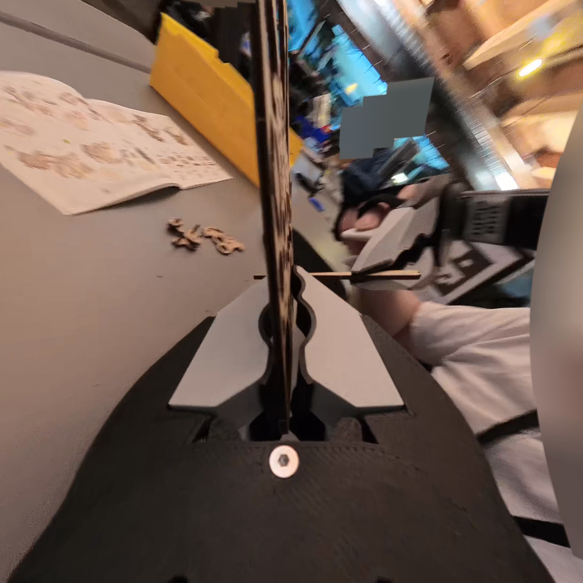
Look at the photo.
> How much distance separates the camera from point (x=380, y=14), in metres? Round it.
~4.29 m
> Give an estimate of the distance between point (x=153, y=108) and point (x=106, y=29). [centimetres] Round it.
~25 cm
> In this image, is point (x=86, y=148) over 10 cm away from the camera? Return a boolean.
true
